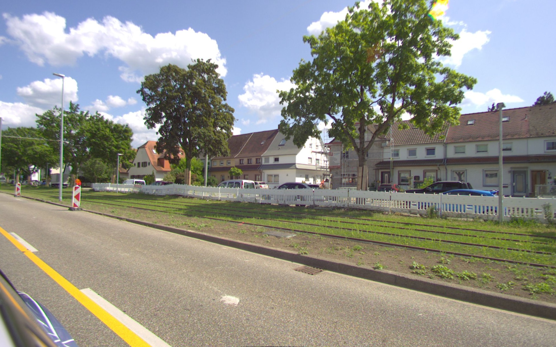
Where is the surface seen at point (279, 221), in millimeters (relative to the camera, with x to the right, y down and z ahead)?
(224, 1950, 11885)

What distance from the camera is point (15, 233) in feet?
25.8

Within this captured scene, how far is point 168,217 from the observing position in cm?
1234

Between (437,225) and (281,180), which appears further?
(281,180)

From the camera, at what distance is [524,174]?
2482 centimetres

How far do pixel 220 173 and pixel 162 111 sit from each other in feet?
81.1

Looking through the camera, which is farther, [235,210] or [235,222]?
[235,210]

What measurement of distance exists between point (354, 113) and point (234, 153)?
34.2m

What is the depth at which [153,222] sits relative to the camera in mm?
10246

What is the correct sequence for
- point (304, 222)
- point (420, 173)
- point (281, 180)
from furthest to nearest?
point (281, 180) → point (420, 173) → point (304, 222)

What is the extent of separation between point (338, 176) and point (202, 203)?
65.4 feet

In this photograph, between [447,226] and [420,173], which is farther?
[420,173]

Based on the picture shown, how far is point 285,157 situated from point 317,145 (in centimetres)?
638

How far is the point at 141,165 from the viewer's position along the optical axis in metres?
61.8

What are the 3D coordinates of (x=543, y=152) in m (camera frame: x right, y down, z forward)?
(22.48, -1.65, 24.07)

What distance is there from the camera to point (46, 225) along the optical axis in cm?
956

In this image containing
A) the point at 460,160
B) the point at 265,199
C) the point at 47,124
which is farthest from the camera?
the point at 47,124

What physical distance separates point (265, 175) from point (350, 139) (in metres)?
24.5

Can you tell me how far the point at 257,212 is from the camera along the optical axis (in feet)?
50.5

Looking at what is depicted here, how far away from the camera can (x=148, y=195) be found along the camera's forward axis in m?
28.5

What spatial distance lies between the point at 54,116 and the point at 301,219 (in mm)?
51346

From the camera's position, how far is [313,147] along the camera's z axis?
4402 centimetres

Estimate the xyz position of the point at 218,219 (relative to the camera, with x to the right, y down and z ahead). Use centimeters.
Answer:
(-227, 191, 1195)
